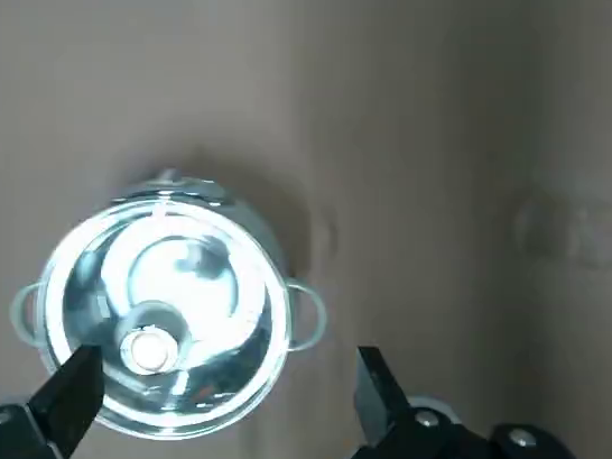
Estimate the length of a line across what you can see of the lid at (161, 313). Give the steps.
True size ~ 25.5 cm
Endpoints: (79, 227), (251, 408)
Size in pixels = sqrt((251 - 79)**2 + (408 - 227)**2) = 250 px
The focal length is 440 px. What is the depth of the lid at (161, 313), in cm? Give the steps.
Depth = focal length * true size / size in pixels = 440 * 25.5 / 250 = 44.9 cm
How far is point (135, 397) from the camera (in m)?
0.447
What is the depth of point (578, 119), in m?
0.520
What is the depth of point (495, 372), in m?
0.560
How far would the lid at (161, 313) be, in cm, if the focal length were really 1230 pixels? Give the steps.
Depth = focal length * true size / size in pixels = 1230 * 25.5 / 250 = 125.5 cm
